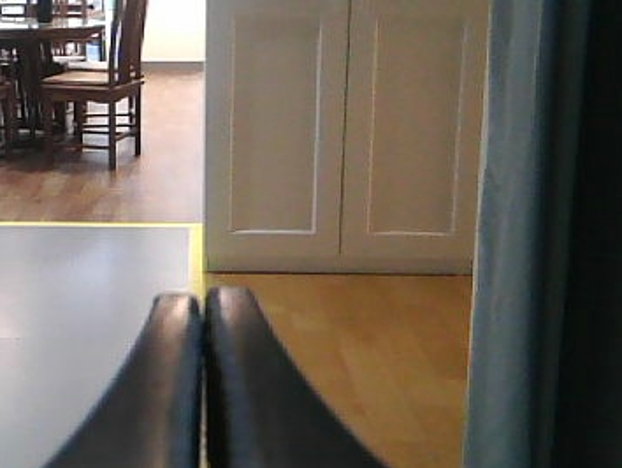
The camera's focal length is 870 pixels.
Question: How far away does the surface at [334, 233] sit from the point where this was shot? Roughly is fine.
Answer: It's 9ft away.

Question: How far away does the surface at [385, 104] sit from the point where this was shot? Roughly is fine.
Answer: It's 9ft away.

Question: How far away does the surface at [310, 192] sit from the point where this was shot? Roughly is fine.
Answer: It's 9ft away.

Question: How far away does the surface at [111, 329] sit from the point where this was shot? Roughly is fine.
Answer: It's 8ft away.

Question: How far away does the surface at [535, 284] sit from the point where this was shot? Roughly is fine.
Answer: It's 4ft away.

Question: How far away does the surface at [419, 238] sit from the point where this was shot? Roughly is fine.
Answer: It's 9ft away.

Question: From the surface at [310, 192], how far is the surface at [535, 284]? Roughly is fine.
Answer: Straight line: 5ft.

